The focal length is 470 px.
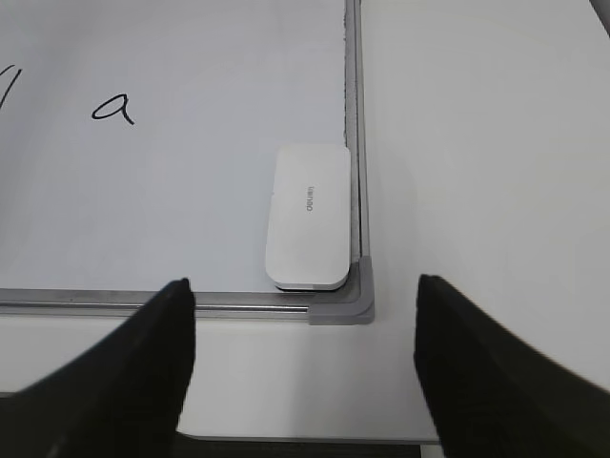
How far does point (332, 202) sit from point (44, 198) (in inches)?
10.18

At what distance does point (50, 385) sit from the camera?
2.95 inches

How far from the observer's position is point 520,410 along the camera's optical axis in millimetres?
66

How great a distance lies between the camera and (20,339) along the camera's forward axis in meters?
0.352

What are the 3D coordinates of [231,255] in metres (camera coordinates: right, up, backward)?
(-0.061, -0.035, -0.372)

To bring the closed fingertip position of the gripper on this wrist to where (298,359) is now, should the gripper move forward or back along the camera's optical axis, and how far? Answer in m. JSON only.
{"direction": "forward", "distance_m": 0.207}

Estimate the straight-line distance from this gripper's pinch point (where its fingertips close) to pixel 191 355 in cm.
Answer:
3.0

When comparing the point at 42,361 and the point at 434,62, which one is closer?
the point at 42,361

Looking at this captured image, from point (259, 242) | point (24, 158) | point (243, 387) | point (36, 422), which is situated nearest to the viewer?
point (36, 422)

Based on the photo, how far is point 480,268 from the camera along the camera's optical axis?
355mm

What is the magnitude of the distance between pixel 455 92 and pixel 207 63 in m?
0.260

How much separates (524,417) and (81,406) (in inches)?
2.47

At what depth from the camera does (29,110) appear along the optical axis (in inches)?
19.19

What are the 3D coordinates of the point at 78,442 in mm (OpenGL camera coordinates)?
(-31, -31, -63)

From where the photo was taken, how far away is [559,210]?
0.378 metres

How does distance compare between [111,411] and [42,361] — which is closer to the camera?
[111,411]

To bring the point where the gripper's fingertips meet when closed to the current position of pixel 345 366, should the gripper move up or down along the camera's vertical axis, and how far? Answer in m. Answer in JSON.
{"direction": "down", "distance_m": 0.081}

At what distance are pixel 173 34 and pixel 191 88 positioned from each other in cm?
9.7

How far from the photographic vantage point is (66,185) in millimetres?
426

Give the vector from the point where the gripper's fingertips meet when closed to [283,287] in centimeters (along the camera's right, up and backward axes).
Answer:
(-1.6, -2.8, -20.9)

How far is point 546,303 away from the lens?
0.337 metres

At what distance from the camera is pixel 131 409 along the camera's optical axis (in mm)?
82

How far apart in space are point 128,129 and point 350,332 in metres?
0.293

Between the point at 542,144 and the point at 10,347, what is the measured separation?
0.462 m

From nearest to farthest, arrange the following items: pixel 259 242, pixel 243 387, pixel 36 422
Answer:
1. pixel 36 422
2. pixel 243 387
3. pixel 259 242

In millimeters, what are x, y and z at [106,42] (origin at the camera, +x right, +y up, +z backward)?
(-231, 194, -542)

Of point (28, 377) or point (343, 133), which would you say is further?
point (343, 133)
